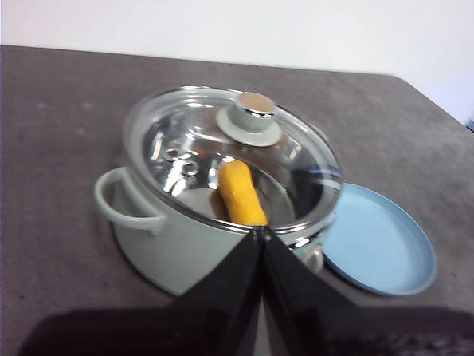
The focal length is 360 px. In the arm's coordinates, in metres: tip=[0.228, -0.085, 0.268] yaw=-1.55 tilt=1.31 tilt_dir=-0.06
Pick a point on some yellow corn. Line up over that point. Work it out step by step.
Yellow corn: at (241, 195)
Going straight down, the gripper lands: below the image
Error right in the image: about 0.027 m
Error up in the image: about 0.227 m
Image right, in the arm's axes = (cos(yaw), sin(yaw)) = (cos(-1.55), sin(-1.55)) = (0.021, -1.000)
Image up, in the arm's axes = (-sin(yaw), cos(yaw)) = (1.000, 0.021)
Move = error right * image right + error up * image up = 0.027 * (0.021, -1.000) + 0.227 * (1.000, 0.021) = (0.228, -0.022) m
New position = tip + move = (0.228, -0.085) + (0.228, -0.022) = (0.456, -0.107) m
Distance to move = sqrt(0.228^2 + (-0.022)^2) = 0.229 m
Lined up before the move (within 0.02 m)? 0.229 >= 0.02, so no
